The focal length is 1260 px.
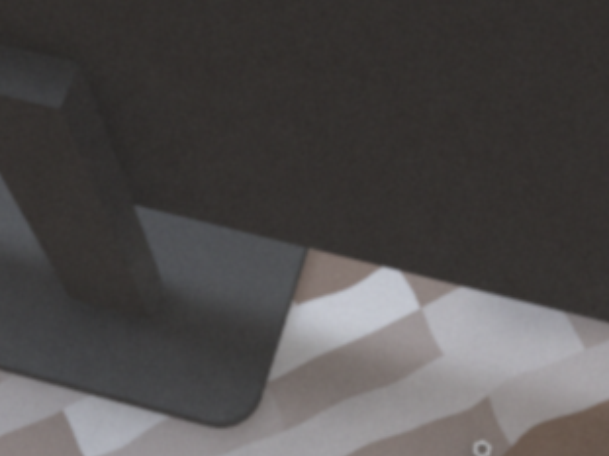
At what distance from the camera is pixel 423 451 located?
78.0 cm

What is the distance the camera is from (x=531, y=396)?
0.79 m

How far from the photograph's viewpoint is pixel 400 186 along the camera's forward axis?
601 mm

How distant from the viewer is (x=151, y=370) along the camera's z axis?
79.9cm

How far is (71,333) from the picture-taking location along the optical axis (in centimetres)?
81.2

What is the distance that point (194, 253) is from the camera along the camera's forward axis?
2.726 ft

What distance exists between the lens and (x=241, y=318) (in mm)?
811

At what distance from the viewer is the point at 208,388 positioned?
31.21 inches
